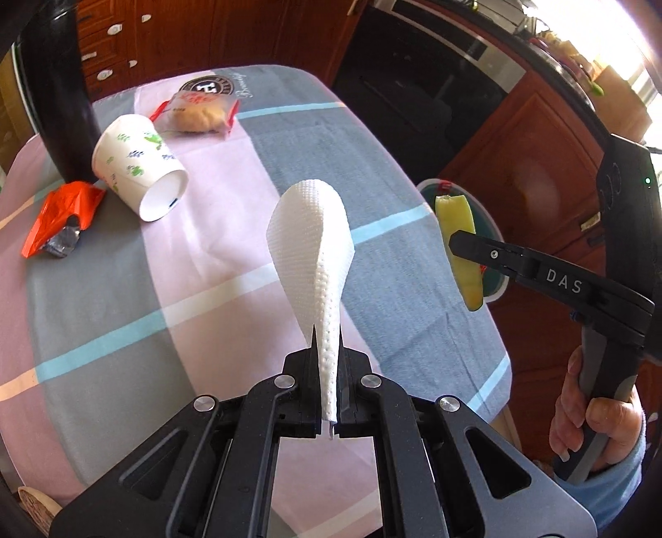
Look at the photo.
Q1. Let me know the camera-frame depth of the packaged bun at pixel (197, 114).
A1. ~214 millimeters

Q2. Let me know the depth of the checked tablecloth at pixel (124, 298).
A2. ~153 millimeters

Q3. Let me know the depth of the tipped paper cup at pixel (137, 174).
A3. ~141 millimeters

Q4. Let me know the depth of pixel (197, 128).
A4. ~225 millimeters

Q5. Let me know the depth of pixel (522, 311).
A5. ~558 millimeters

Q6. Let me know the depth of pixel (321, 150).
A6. ~272 millimeters

